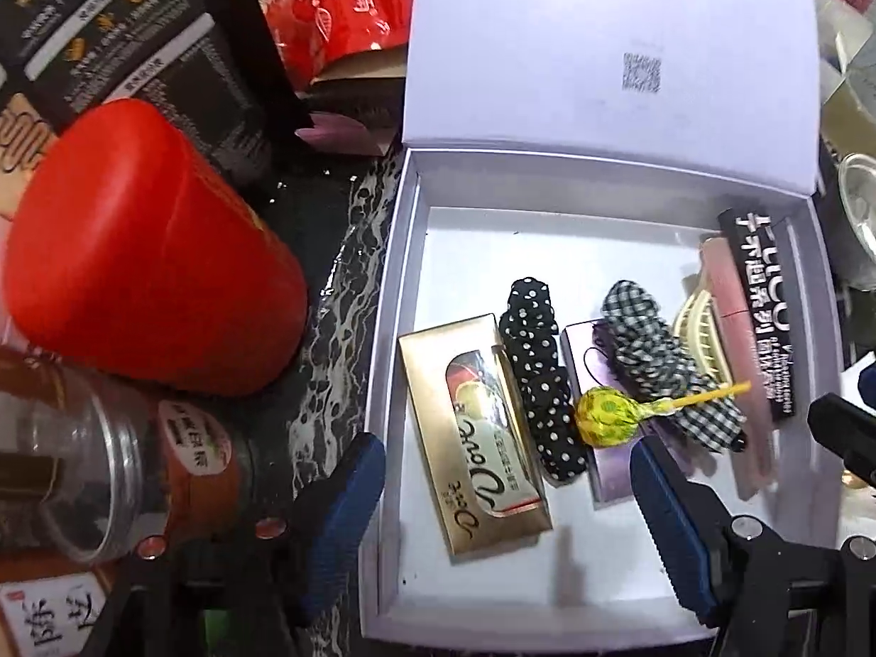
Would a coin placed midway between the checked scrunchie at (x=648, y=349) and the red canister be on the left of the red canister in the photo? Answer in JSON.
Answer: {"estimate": "no"}
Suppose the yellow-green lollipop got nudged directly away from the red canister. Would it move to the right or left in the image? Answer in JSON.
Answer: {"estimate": "right"}
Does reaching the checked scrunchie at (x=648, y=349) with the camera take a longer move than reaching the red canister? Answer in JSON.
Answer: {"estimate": "yes"}
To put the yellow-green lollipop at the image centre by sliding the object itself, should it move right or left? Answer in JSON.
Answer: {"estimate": "left"}
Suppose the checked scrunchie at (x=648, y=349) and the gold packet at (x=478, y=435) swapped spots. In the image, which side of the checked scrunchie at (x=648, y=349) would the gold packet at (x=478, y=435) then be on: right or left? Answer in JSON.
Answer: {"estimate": "right"}
